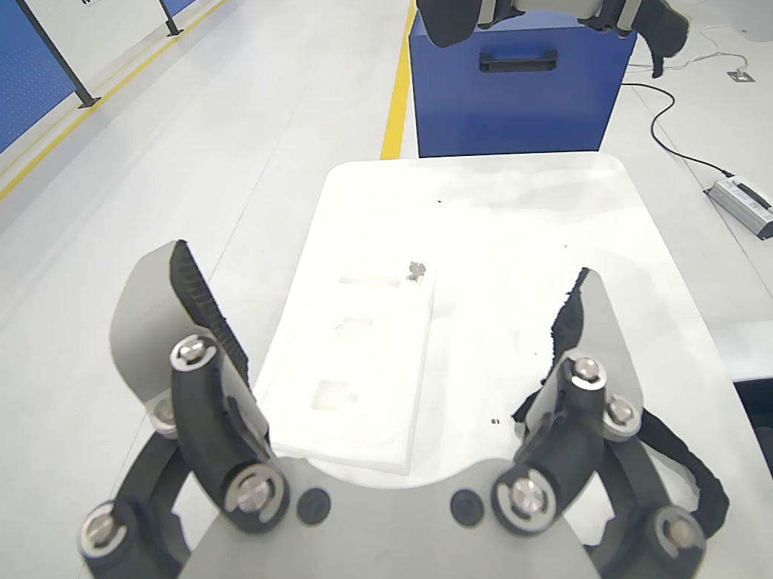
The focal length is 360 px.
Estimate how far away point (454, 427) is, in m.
0.42
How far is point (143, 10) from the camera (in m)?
3.15
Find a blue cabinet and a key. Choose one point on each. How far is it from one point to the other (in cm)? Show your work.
Blue cabinet: at (514, 85), depth ≈ 69.8 cm
Key: at (417, 266), depth ≈ 54.8 cm
Offset across the image ≈ 40.7 cm
Depth offset = 69.8 - 54.8 = 15.0 cm
Straight-line distance = √(offset across the image² + depth offset²) = √(40.7² + 15.0²) = 43.4 cm
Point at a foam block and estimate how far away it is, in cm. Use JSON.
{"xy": [357, 369], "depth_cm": 45.4}
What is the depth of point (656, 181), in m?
1.51
